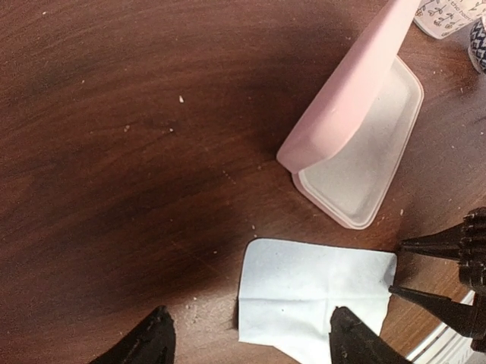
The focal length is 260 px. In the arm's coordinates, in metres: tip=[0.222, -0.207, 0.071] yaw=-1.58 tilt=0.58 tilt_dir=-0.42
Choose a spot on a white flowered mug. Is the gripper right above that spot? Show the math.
White flowered mug: at (439, 18)
Going straight down, the gripper lands at: (227, 283)
Error right in the picture: about 0.229 m
Error up in the picture: about 0.260 m
Picture right, in the arm's axes = (cos(yaw), sin(yaw)) = (cos(-1.58), sin(-1.58)) = (-0.009, -1.000)
Picture up, in the arm's axes = (-sin(yaw), cos(yaw)) = (1.000, -0.009)
Move = error right * picture right + error up * picture up = 0.229 * (-0.009, -1.000) + 0.260 * (1.000, -0.009) = (0.258, -0.231) m
Target = tip + move = (0.222, -0.207) + (0.258, -0.231) = (0.480, -0.438) m
Distance to move = sqrt(0.258^2 + (-0.231)^2) = 0.346 m
Lined up (within 0.02 m)? 0.346 >= 0.02, so no
